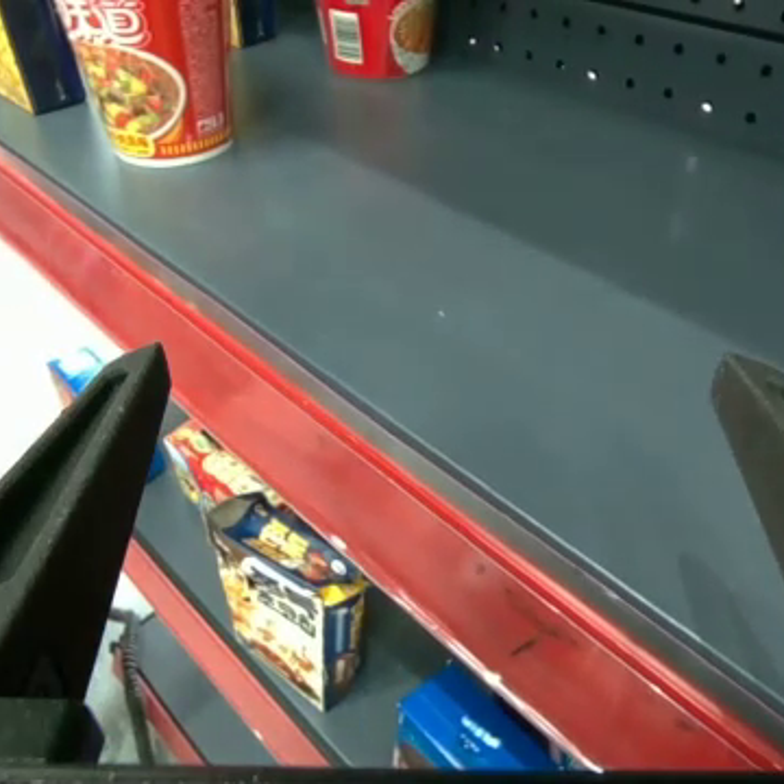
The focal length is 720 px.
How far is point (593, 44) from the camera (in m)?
0.45
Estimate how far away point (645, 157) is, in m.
0.40
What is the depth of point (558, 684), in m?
0.22
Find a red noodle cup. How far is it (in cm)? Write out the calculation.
Pixel: (149, 44)
Edges: (85, 84), (225, 77)
Size in pixels = √((225 - 85)² + (84 - 77)²) = 140 px
True size ≈ 6.9 cm
Distance from the camera = focal length · true size / size in pixels = 720 · 6.9 / 140 = 35.5 cm
